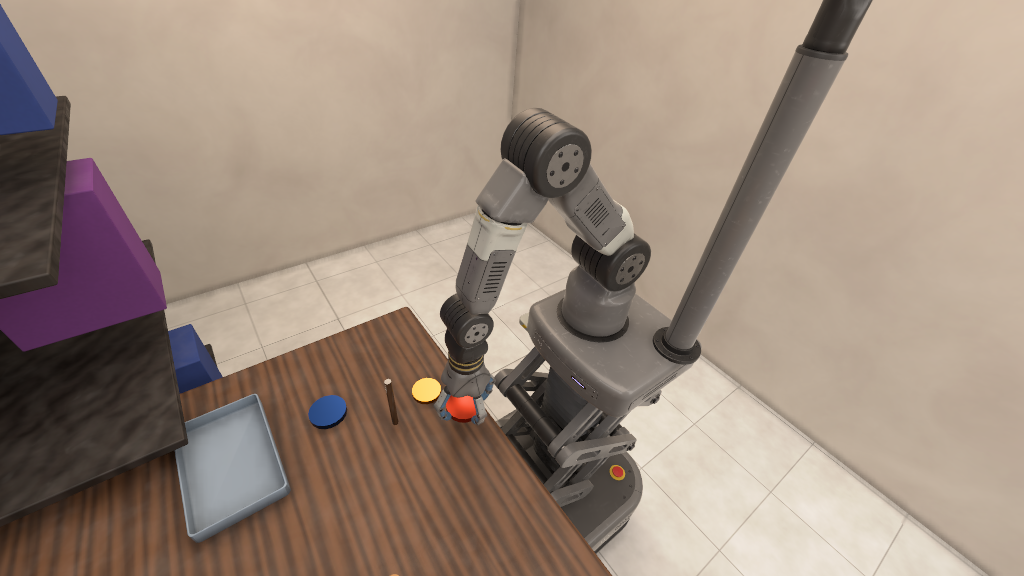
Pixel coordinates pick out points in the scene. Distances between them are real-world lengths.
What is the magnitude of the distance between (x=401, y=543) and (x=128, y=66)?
184.2cm

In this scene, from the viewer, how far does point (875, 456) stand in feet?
5.015

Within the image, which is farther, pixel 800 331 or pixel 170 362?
pixel 800 331

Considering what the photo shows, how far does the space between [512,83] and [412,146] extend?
70.0 centimetres

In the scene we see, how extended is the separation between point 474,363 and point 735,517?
131.2 cm

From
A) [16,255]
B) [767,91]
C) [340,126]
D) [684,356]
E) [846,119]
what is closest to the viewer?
[16,255]

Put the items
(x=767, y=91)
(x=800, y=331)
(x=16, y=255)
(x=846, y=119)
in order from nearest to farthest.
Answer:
(x=16, y=255)
(x=846, y=119)
(x=767, y=91)
(x=800, y=331)

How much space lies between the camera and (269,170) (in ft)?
6.335

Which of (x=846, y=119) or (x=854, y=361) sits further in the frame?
(x=854, y=361)

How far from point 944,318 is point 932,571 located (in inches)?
33.24

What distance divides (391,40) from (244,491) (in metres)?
1.914

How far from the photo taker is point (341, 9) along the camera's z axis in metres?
1.747

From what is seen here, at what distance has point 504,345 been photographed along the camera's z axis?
6.432ft

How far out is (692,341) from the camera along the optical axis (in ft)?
2.508

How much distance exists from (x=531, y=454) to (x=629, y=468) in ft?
1.014

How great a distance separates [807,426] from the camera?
5.579 ft

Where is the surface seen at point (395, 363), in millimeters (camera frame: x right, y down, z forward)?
(-260, 169, 941)

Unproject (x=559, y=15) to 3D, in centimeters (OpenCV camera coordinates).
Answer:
(22.6, -129.9, 200.8)

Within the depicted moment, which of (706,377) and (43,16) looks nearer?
(43,16)

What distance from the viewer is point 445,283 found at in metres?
2.262

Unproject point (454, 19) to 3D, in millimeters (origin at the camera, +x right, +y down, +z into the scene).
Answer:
(-278, -1300, 2040)

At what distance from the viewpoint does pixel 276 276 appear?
2.201 meters

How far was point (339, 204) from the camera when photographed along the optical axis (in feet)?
7.304
